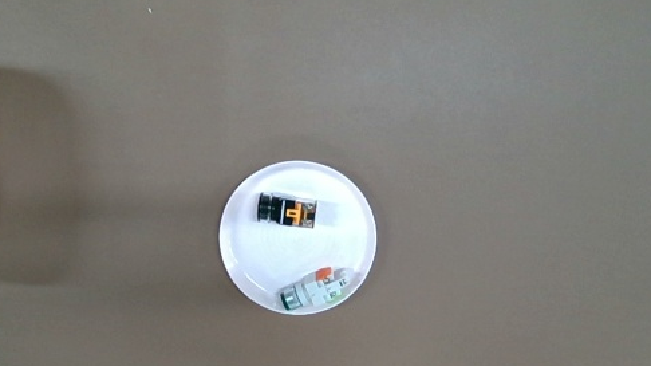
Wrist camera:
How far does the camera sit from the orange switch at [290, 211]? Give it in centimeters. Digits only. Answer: 58.1
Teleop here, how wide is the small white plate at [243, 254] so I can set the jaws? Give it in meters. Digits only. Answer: 0.187
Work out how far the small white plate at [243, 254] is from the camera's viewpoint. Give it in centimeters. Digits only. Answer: 63.0
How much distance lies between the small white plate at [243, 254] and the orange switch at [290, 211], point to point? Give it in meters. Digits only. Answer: 0.090
